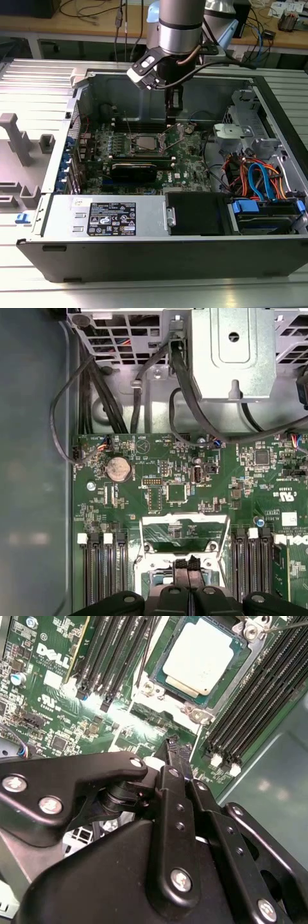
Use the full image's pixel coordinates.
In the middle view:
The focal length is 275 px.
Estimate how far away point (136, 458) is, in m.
0.23
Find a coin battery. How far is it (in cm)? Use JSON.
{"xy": [117, 469], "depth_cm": 22.7}
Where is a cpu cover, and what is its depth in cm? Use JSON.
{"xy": [163, 519], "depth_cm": 23.1}
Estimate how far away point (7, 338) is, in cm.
14.3
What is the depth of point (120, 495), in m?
0.23
